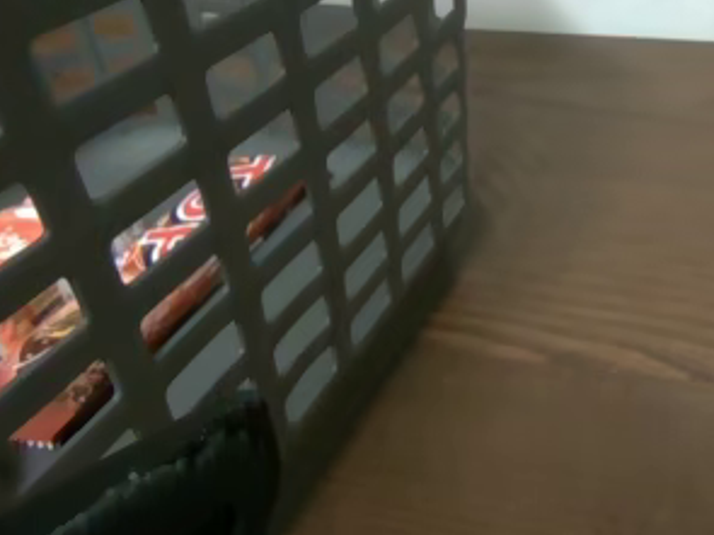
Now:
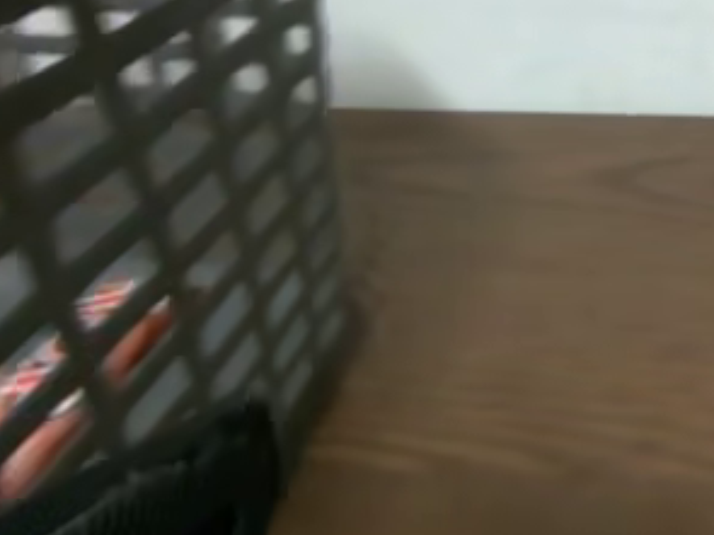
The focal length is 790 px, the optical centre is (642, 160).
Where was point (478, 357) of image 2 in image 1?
[600, 259]
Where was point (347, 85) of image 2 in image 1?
[474, 5]
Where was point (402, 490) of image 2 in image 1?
[519, 378]
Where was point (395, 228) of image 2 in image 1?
[520, 137]
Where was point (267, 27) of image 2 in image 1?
out of view
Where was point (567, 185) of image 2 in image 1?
[697, 106]
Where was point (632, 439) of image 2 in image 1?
out of view
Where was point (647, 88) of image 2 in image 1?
out of view
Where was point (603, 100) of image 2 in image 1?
out of view
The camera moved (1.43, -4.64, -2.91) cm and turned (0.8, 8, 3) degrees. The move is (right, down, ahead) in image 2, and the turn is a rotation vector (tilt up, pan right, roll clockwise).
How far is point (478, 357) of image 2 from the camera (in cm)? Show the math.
In image 1: (600, 259)
Lens distortion: small
Corrected for the turn = (600, 259) rotated by (-0.8, -8, -3) degrees = (493, 277)
Parallax in y = 277 - 357 = -80 px
Pixels from centre = 277 - 160 = 117 px
Depth = (focal length * move down - pixels from centre * move ahead) / parallax = (790 * (-4.64) - 117 * (-2.91)) / (-80) = (-3665.6 - (-340.47)) / (-80) = -3325.13 / (-80) = 41.6 cm
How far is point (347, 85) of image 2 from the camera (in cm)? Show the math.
In image 1: (474, 5)
Lens distortion: small
Corrected for the turn = (474, 5) rotated by (-0.8, -8, -3) degrees = (347, 23)
Parallax in y = 23 - 85 = -62 px
Pixels from centre = 23 - 160 = -137 px
Depth = (focal length * move down - pixels from centre * move ahead) / parallax = (790 * (-4.64) - (-137) * (-2.91)) / (-62) = (-3665.6 - 398.67) / (-62) = -4064.27 / (-62) = 65.6 cm
